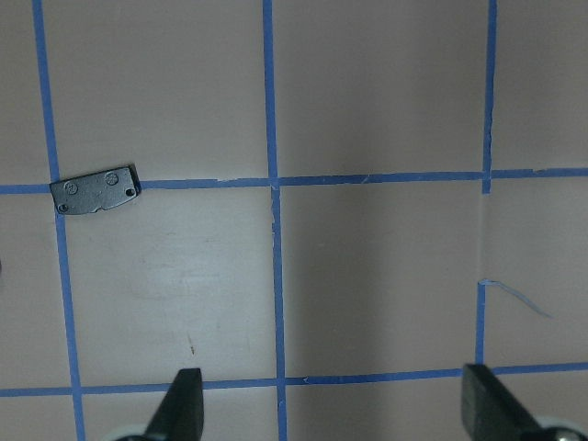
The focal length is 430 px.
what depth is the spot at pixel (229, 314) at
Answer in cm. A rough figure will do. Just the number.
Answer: 50
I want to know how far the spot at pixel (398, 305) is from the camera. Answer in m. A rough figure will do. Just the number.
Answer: 0.50
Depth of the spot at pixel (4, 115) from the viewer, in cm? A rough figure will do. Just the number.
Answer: 46
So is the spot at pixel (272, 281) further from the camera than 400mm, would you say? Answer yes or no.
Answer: yes
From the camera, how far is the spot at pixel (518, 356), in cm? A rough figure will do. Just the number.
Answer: 52
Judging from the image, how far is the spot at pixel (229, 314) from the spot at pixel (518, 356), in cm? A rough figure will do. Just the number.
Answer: 35
